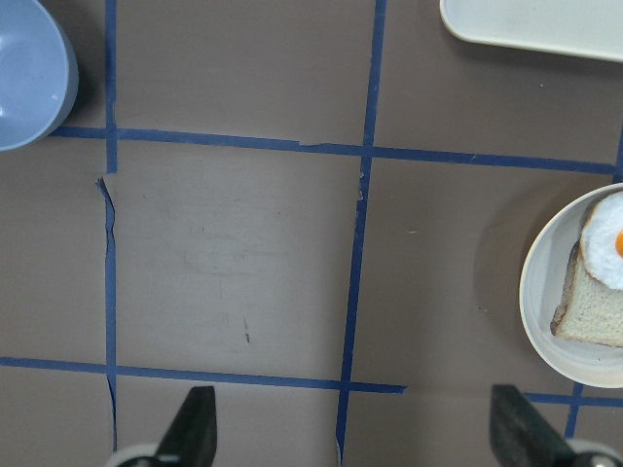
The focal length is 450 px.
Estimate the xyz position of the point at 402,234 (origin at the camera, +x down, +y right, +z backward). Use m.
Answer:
(0.000, 0.085, -0.436)

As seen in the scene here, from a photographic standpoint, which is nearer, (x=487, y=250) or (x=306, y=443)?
(x=487, y=250)

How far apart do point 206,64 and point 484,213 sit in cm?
29.4

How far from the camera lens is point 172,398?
46.7cm

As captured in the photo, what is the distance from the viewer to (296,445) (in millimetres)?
476

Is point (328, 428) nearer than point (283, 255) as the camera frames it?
No

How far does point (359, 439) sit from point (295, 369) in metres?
0.10

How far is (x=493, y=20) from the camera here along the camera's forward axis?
40.0 centimetres

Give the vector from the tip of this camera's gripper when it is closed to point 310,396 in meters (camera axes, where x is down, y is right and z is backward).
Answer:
(0.109, -0.017, -0.306)

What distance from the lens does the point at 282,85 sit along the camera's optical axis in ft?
1.35

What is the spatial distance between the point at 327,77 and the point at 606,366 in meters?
0.40

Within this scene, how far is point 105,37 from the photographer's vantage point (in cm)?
40.5

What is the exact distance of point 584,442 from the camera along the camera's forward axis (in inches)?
18.64

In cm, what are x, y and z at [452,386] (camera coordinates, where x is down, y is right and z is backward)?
(15.6, 14.2, -46.4)

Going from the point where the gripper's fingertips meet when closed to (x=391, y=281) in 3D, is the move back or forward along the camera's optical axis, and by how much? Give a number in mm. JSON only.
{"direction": "forward", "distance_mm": 285}

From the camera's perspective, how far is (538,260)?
42.9 centimetres

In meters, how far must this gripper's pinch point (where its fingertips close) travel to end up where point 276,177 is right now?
0.29

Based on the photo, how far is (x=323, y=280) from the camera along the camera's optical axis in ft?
1.46

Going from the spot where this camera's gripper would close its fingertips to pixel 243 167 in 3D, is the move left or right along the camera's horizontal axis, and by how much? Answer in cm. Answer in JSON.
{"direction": "left", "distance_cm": 7.9}

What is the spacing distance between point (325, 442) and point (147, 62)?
414 mm

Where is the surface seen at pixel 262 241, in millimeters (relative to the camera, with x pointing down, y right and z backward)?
(6, -50, -438)

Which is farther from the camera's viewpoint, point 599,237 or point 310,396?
point 310,396

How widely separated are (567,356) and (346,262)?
23.9 centimetres

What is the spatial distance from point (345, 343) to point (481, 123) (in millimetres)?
250

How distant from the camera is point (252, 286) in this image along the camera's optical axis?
0.45 m
